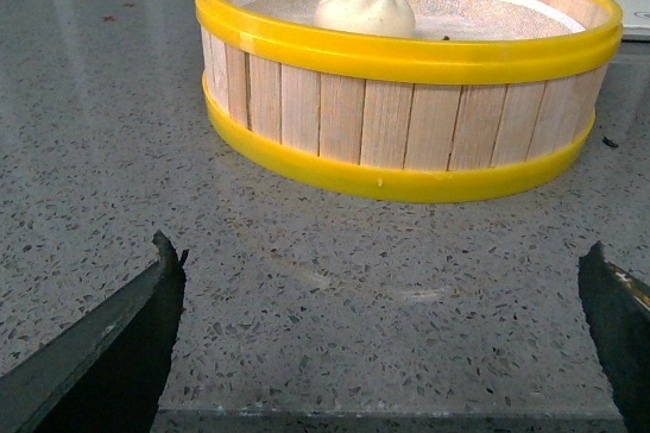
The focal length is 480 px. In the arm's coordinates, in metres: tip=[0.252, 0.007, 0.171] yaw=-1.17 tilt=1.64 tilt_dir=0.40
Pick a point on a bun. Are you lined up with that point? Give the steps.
Bun: pixel (364, 7)
Spot straight below the gripper: (364, 408)
Offset right in the picture ≈ 0.006 m
Offset up in the picture ≈ 0.181 m
Picture right, in the arm's axes = (cos(yaw), sin(yaw)) = (cos(-1.17), sin(-1.17)) = (0.390, -0.921)
Picture up, in the arm's axes = (-sin(yaw), cos(yaw)) = (0.921, 0.390)
Move = offset right * picture right + offset up * picture up = 0.006 * (0.390, -0.921) + 0.181 * (0.921, 0.390) = (0.169, 0.065) m
Goal = tip + move = (0.252, 0.007) + (0.169, 0.065) = (0.421, 0.072) m
Length of the move = sqrt(0.169^2 + 0.065^2) = 0.181 m
Lined up (within 0.02 m)? 0.181 >= 0.02, so no
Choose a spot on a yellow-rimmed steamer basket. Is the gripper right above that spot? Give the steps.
Yellow-rimmed steamer basket: pixel (405, 121)
Spot straight below the gripper: (364, 408)
Offset right in the picture ≈ 0.018 m
Offset up in the picture ≈ 0.087 m
Picture right, in the arm's axes = (cos(yaw), sin(yaw)) = (cos(-1.17), sin(-1.17)) = (0.390, -0.921)
Picture up, in the arm's axes = (-sin(yaw), cos(yaw)) = (0.921, 0.390)
Move = offset right * picture right + offset up * picture up = 0.018 * (0.390, -0.921) + 0.087 * (0.921, 0.390) = (0.087, 0.017) m
Goal = tip + move = (0.252, 0.007) + (0.087, 0.017) = (0.339, 0.024) m
Length of the move = sqrt(0.087^2 + 0.017^2) = 0.089 m
Lined up (within 0.02 m)? 0.089 >= 0.02, so no
